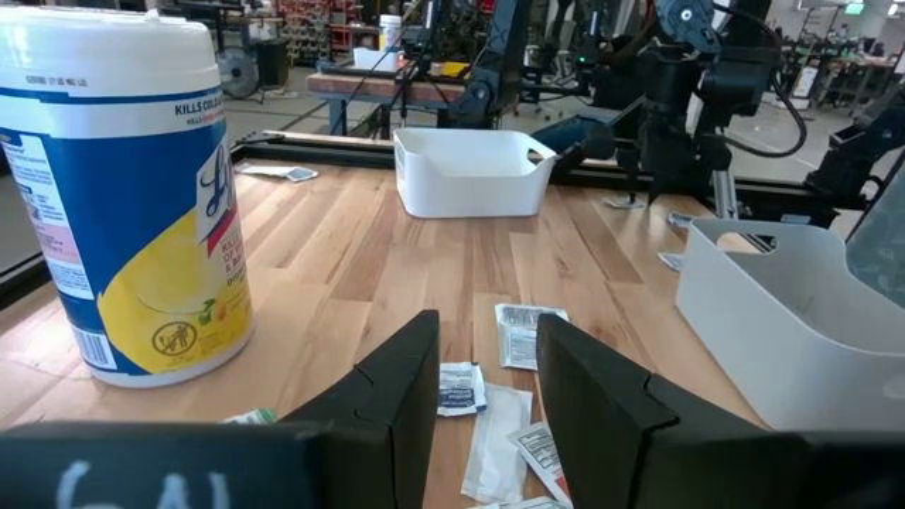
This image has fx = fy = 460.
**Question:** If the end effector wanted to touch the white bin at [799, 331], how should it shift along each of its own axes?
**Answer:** 0.195 m to the right / 0.078 m down / 0.144 m forward

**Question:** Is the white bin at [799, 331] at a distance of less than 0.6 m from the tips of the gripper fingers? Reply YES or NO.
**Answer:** YES

